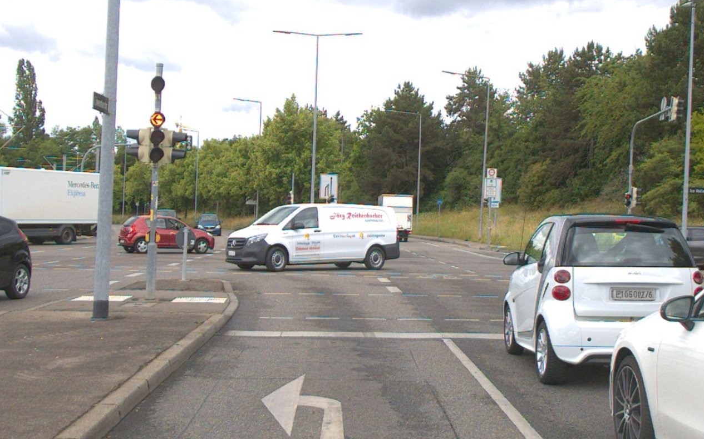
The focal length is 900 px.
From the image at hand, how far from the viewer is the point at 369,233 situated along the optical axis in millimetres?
26680

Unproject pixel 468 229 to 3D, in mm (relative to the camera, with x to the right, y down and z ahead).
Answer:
(9086, 727, 70216)

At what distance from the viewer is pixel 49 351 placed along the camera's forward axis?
29.6 feet

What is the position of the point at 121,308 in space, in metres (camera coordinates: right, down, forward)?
(-3.57, 1.32, 13.95)

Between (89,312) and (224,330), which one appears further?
(89,312)

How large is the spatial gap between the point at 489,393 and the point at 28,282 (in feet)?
34.4

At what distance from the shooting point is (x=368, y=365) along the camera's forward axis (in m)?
9.23

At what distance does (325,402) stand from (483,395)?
1415 mm

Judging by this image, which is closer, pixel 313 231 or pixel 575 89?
pixel 313 231

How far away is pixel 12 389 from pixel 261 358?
3.17 metres

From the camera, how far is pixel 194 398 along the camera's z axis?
751cm

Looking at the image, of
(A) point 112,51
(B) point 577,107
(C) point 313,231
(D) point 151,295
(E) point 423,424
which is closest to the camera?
(E) point 423,424

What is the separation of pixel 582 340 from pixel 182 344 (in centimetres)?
414

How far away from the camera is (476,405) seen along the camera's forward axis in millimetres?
7261

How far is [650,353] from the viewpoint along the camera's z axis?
542cm

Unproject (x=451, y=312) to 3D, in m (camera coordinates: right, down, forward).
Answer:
(1.61, 1.44, 14.60)

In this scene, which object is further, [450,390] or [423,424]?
[450,390]

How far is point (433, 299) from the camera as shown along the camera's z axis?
54.5ft

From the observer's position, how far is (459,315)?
556 inches

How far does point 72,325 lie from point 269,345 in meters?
2.40

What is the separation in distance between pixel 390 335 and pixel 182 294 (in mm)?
6182

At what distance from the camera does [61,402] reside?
6490 millimetres

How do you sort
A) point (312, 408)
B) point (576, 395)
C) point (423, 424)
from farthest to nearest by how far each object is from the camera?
point (576, 395)
point (312, 408)
point (423, 424)
